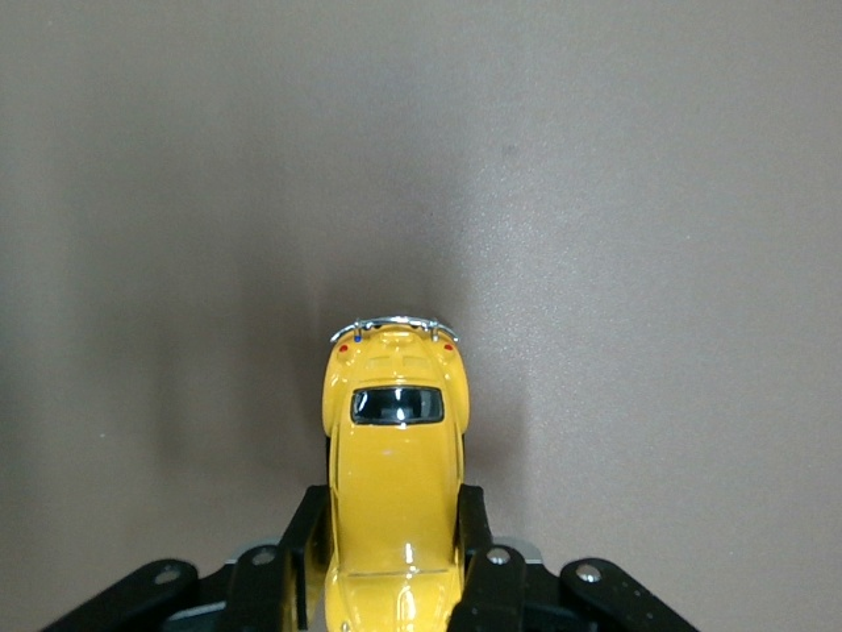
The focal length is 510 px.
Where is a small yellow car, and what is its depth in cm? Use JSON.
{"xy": [396, 407], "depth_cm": 14.2}
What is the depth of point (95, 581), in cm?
17.8
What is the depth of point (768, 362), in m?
0.175
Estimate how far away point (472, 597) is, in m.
0.095
